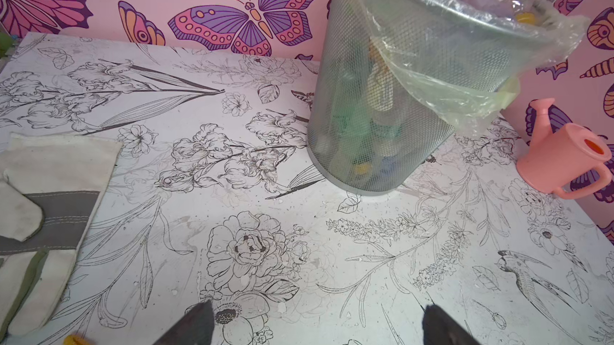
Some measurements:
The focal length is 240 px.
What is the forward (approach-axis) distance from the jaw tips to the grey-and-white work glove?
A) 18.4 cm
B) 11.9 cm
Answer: A
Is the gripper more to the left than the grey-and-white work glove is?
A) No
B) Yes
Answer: A
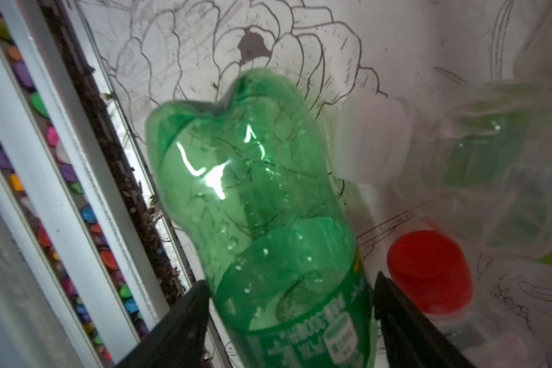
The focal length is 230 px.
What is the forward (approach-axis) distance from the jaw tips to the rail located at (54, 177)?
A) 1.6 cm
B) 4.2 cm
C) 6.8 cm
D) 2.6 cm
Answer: B
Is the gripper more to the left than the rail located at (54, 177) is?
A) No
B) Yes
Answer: A
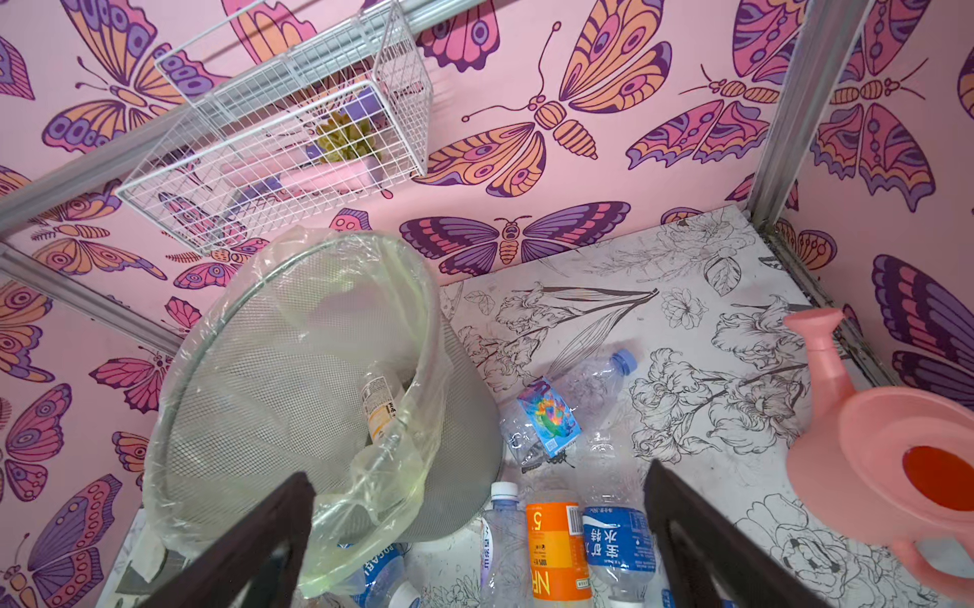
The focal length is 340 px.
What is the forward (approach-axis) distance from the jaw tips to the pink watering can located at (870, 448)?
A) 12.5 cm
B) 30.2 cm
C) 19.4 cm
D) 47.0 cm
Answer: A
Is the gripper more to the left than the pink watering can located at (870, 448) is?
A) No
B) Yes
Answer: B
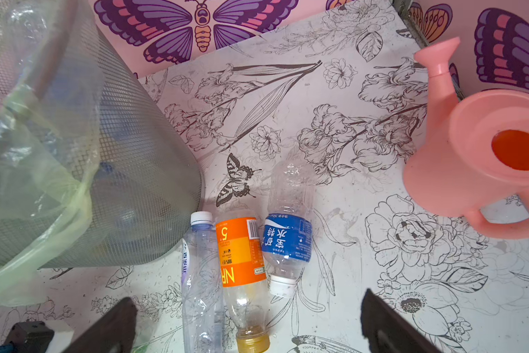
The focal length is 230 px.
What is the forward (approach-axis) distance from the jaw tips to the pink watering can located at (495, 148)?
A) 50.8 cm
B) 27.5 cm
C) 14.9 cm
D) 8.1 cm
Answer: C
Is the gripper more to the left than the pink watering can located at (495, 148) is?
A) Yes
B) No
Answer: A
